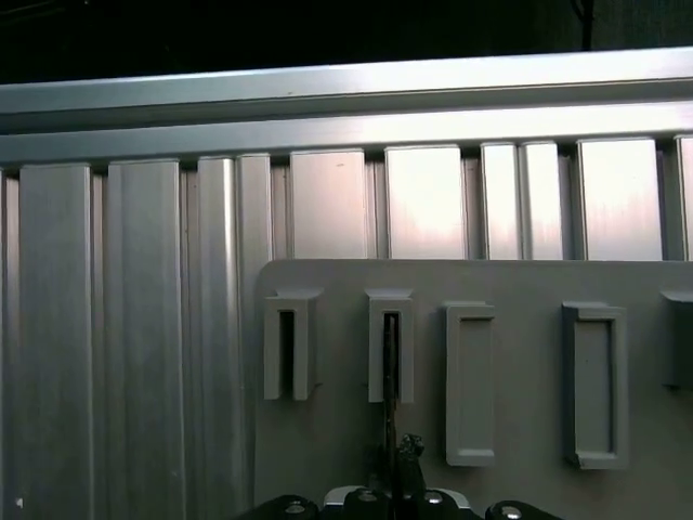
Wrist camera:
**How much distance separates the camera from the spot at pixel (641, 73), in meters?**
0.178 meters

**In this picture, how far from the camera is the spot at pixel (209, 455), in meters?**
0.179 meters

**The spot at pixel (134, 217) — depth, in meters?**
0.181 meters

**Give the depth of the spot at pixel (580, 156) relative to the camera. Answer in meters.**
0.178 meters

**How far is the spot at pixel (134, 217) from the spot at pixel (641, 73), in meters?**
0.221 meters

